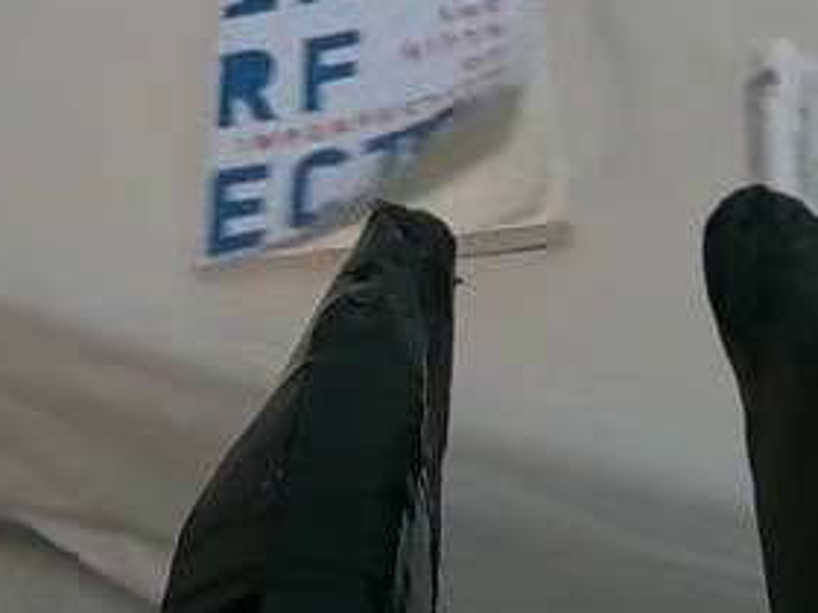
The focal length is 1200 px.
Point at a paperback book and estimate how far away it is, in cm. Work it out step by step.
Position in the image: (369, 56)
Edges: (216, 53), (543, 43)
Size in the image = sqrt((543 - 216)**2 + (53 - 43)**2) = 327 px
Real size ~ 14.1 cm
Distance = focal length * real size / size in the image = 1200 * 14.1 / 327 = 51.7 cm
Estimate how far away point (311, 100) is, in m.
0.484
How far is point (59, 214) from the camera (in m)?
0.478
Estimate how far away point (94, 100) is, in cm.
50.8
